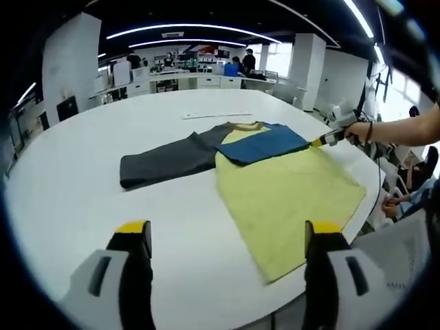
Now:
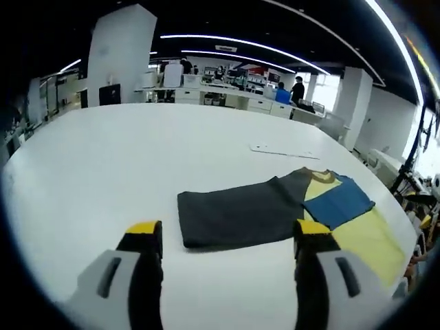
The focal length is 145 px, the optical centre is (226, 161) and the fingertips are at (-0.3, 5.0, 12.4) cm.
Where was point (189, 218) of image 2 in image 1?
[126, 170]
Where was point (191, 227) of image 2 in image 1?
[127, 175]
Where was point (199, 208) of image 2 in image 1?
[134, 163]
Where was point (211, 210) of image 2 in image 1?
[142, 162]
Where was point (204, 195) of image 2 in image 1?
[139, 155]
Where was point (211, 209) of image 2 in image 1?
[142, 162]
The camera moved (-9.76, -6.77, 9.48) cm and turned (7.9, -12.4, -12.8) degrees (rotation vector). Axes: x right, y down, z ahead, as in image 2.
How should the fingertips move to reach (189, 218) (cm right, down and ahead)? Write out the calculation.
In image 1: (126, 170)
Lens distortion: too large to triangulate
Depth by eye ≈ 19.9 cm
Right of the camera ≈ -5.5 cm
Down from the camera ≈ 8.4 cm
From the fingertips = (right, down, depth) − fingertips = (-5.5, 8.4, 19.9) − (-0.3, 5.0, 12.4) = (-5.2, 3.4, 7.5) cm
Between the fingers? no
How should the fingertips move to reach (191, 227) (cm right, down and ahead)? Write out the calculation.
In image 1: (127, 175)
Lens distortion: too large to triangulate
Depth by eye ≈ 18.6 cm
Right of the camera ≈ -4.9 cm
Down from the camera ≈ 9.3 cm
From the fingertips = (right, down, depth) − fingertips = (-4.9, 9.3, 18.6) − (-0.3, 5.0, 12.4) = (-4.6, 4.3, 6.2) cm
Between the fingers? no
